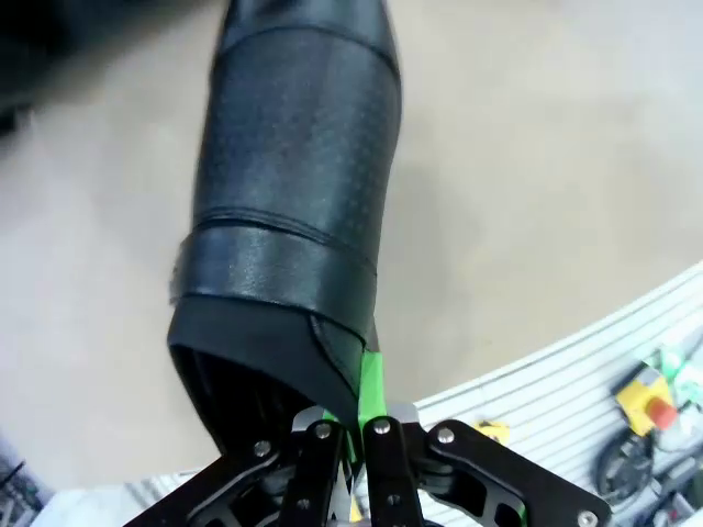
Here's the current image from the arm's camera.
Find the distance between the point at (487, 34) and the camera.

25.3 centimeters

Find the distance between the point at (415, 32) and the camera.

25.3 centimeters

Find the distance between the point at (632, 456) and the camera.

49.7 centimeters

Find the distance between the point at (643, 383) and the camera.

45.1 centimeters

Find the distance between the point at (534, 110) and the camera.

27.0 centimeters

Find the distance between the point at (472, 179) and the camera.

28.4 centimeters

